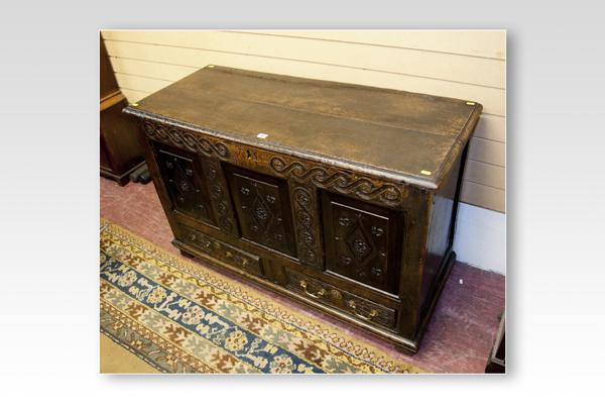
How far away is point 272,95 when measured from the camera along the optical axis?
2264 mm

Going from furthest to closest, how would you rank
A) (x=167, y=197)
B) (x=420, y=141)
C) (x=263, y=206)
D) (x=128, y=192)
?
(x=128, y=192) → (x=167, y=197) → (x=263, y=206) → (x=420, y=141)

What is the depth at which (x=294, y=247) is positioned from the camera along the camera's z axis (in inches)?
87.2

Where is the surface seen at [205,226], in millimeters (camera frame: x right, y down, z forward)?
(-594, 151, 2570)

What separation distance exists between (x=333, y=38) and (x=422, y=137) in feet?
2.78

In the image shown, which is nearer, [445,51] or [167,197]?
[445,51]

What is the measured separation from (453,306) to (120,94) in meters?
3.02

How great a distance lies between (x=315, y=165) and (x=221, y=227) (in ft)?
3.08

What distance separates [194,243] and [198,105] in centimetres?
101

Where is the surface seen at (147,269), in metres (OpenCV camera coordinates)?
(-1.06, 0.46, 2.88)

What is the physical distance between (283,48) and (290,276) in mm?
1312

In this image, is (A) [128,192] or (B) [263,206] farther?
(A) [128,192]

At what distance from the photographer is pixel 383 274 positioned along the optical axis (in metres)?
1.99

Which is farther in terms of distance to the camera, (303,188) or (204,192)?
(204,192)

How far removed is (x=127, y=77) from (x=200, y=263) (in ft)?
5.39

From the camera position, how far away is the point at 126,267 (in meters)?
2.91

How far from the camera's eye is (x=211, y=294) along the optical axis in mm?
2666

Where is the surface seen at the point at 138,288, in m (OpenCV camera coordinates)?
(-1.07, 0.56, 2.75)

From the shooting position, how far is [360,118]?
6.44 feet

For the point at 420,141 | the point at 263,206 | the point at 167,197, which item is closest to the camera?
the point at 420,141

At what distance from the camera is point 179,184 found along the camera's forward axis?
242 centimetres

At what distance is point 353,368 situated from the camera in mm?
2217

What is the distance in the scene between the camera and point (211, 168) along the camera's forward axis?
215 centimetres
